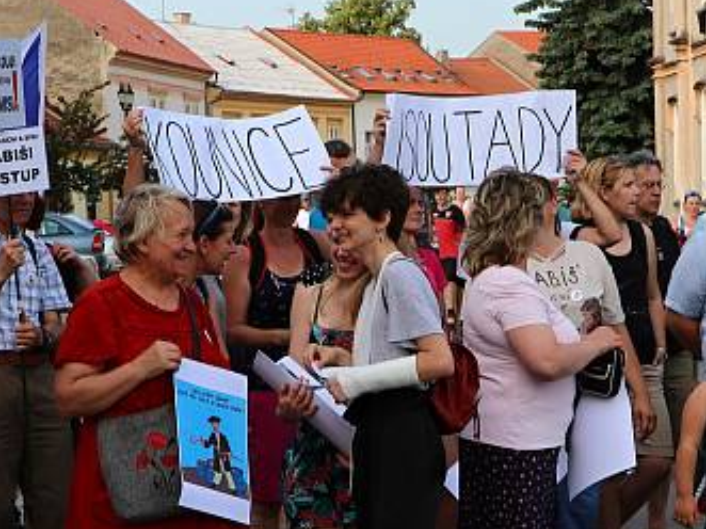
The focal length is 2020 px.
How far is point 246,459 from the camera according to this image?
648 centimetres

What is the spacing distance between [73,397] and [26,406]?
7.82 feet

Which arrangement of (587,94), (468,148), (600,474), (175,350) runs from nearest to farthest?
(175,350) → (600,474) → (468,148) → (587,94)

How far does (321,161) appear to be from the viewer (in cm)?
959

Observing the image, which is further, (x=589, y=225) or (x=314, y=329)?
(x=589, y=225)

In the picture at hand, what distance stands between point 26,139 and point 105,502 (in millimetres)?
2423

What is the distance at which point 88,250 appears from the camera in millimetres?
37892

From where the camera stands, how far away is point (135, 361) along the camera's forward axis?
6.19 m

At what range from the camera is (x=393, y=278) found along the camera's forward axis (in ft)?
21.1

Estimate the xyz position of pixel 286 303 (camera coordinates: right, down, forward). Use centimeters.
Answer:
(-28, 17, 851)

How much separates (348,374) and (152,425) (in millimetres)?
632

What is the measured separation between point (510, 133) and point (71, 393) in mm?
4495

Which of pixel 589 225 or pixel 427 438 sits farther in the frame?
pixel 589 225

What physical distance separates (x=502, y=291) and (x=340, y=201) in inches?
28.9

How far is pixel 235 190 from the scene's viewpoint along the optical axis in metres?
9.12

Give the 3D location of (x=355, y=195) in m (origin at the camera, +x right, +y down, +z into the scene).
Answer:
(0.01, -0.22, 6.54)

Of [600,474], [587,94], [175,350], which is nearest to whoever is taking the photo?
[175,350]

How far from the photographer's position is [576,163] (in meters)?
9.84

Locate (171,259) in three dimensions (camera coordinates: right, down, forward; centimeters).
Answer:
(-56, -2, 628)

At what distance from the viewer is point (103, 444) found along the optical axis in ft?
20.5

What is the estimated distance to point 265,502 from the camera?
8529 millimetres

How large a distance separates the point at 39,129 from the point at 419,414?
261 cm

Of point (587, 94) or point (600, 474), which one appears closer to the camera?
point (600, 474)
